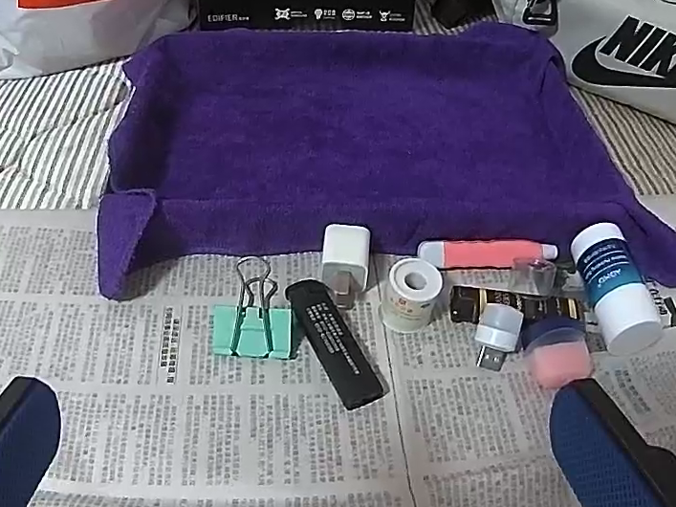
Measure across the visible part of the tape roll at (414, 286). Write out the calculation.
True size ~ 4.1 cm
Edge pixels: (395, 331), (424, 260)
Apparent size = sqrt((424 - 395)**2 + (331 - 260)**2) = 77 px
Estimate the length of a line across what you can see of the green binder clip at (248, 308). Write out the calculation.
True size ~ 4.1 cm
Edge pixels: (212, 308), (288, 308)
Apparent size = 288 - 212 = 76 px
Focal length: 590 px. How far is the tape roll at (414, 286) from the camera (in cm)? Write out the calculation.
Distance = focal length * true size / apparent size = 590 * 4.1 / 77 = 31.4 cm
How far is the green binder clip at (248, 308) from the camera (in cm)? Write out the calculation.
Distance = focal length * true size / apparent size = 590 * 4.1 / 76 = 31.8 cm
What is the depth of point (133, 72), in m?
0.46
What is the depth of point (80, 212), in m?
0.37
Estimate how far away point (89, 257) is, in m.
0.35
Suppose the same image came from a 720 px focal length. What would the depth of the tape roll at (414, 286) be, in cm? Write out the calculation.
Distance = focal length * true size / apparent size = 720 * 4.1 / 77 = 38.3 cm
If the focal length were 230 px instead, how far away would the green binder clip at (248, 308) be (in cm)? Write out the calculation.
Distance = focal length * true size / apparent size = 230 * 4.1 / 76 = 12.4 cm
